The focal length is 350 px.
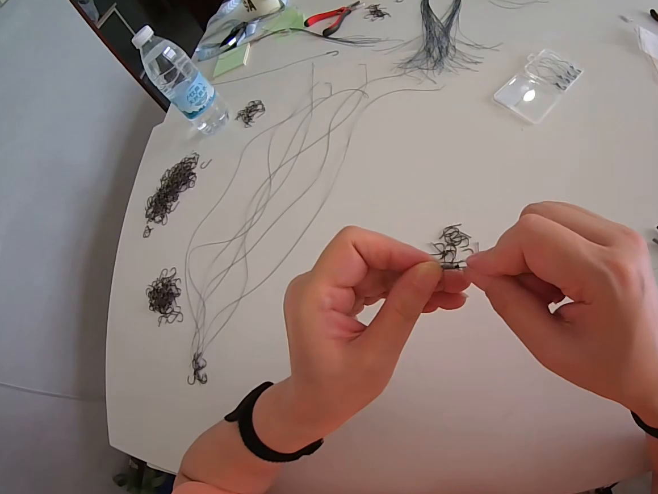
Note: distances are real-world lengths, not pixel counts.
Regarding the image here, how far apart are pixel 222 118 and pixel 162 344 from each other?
0.349 meters

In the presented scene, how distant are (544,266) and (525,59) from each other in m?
0.421

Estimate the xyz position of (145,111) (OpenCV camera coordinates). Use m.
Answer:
(-0.574, -0.391, 0.887)

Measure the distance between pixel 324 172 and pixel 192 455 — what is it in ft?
1.144

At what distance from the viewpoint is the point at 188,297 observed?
0.433 metres

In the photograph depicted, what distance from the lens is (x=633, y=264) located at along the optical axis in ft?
0.313

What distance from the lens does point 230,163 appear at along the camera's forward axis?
487mm

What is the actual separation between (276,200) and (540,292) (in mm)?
349

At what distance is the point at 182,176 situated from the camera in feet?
1.688

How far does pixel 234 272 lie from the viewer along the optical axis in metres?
0.421

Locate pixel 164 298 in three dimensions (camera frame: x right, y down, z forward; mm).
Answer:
(-233, 69, 444)

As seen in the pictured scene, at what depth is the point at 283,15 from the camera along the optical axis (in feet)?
2.014

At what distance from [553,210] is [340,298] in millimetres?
107

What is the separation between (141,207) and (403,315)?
516 millimetres

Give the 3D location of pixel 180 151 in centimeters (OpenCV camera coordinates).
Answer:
(-25.9, -15.6, 53.9)

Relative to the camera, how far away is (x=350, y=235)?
0.173 m

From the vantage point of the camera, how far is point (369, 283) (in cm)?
18.4

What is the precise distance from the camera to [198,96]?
0.452 meters
